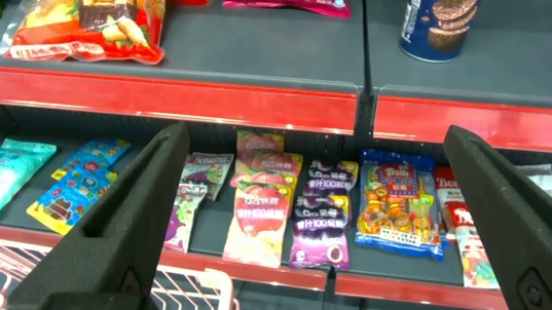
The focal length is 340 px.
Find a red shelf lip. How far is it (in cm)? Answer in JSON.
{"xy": [277, 108], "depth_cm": 33.8}
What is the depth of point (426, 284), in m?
0.618
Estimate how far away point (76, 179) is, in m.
0.755
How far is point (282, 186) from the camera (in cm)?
70.1
